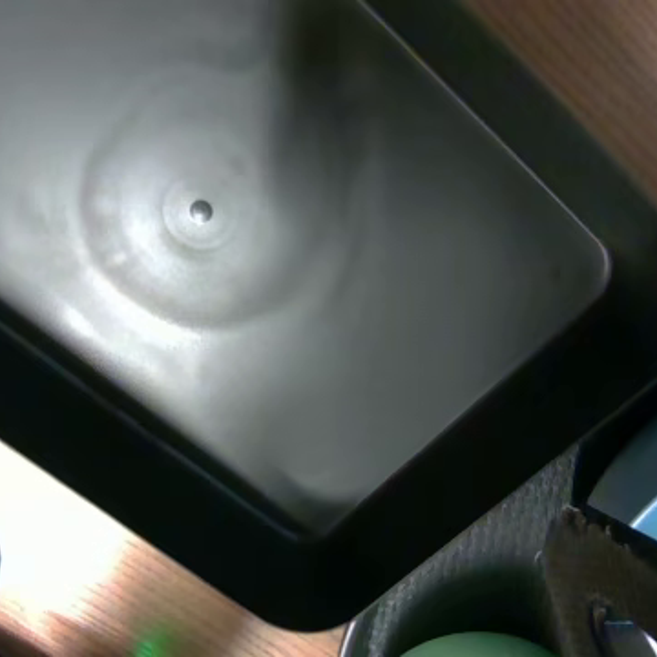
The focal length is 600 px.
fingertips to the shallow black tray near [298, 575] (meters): 0.159
